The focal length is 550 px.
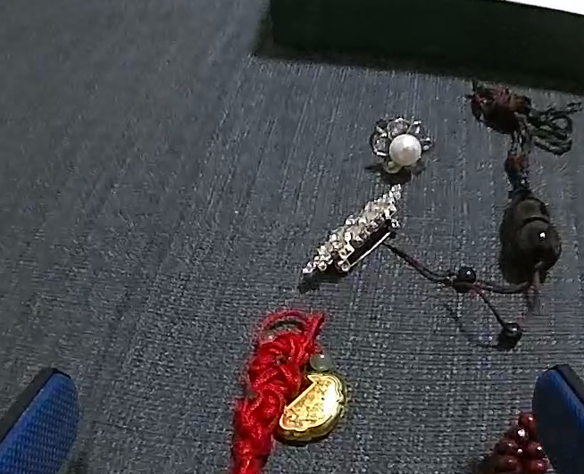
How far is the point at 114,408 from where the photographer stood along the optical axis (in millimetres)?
142

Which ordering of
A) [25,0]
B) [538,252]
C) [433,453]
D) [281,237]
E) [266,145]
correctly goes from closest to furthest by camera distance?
[433,453]
[538,252]
[281,237]
[266,145]
[25,0]

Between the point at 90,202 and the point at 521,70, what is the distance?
189 millimetres

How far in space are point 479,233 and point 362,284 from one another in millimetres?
44

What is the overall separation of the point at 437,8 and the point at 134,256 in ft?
0.499

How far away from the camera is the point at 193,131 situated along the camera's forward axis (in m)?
0.205

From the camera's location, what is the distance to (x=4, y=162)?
0.657 feet

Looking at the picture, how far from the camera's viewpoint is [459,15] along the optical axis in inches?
8.11

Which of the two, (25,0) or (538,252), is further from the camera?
(25,0)

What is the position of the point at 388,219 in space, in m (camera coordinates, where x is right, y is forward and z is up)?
(0.030, 0.171, 0.006)

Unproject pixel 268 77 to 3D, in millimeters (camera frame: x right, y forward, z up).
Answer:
(-10, 224, 67)

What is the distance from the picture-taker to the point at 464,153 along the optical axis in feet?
0.642

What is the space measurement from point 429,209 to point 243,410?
0.303 feet

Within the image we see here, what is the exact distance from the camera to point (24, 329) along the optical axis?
0.157m

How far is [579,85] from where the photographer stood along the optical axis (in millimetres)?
221

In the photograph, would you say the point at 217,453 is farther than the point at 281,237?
No

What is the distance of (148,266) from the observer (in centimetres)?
17.0

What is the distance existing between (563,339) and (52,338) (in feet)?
0.506

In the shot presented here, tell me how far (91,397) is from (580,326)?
0.146 m

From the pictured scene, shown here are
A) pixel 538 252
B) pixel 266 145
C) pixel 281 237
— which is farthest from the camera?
pixel 266 145

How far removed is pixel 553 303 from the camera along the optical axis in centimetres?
15.7

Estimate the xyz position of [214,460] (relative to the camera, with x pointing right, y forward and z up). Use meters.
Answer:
(-0.020, 0.134, -0.058)

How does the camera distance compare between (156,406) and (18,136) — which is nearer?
(156,406)
